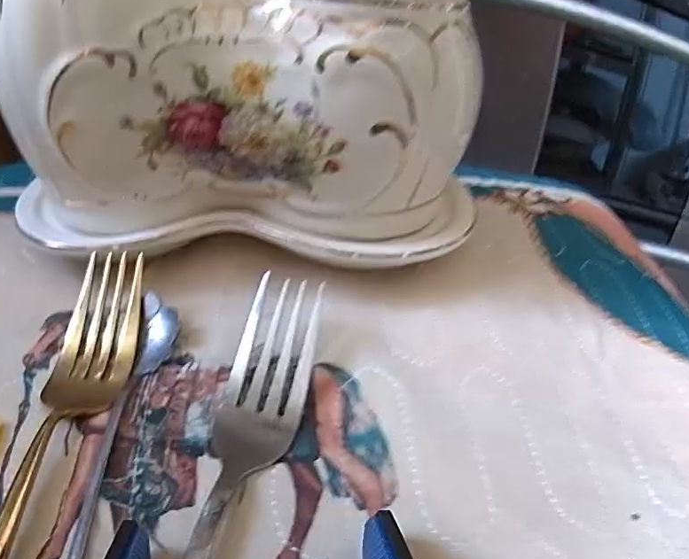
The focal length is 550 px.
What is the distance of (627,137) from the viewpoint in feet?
4.859

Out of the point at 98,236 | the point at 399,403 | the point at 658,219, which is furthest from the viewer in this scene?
the point at 658,219

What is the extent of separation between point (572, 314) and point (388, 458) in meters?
0.106

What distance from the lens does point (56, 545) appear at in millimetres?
110

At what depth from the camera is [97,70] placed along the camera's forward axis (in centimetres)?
14.3

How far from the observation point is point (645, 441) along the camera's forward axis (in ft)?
0.510

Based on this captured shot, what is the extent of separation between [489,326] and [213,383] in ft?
0.325

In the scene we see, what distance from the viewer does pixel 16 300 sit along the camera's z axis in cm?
18.5

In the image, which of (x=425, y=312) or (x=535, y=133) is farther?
(x=535, y=133)

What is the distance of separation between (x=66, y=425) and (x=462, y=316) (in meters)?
0.138

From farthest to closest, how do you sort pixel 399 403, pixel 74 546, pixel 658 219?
pixel 658 219, pixel 399 403, pixel 74 546

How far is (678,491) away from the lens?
0.140 metres

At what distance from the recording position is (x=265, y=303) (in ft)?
0.620

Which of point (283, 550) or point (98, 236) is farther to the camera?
point (98, 236)

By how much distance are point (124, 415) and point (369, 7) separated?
139 millimetres

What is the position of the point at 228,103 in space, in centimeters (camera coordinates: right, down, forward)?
(-3.4, -5.6, 16.2)

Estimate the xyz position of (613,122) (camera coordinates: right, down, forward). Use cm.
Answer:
(80.1, -49.8, 144.8)

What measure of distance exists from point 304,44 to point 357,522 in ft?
0.431

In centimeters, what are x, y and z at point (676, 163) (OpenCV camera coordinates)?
(109.5, -43.6, 154.4)

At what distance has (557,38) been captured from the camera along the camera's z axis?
1.423 feet

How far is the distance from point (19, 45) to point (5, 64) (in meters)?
0.011

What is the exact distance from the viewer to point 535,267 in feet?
0.743
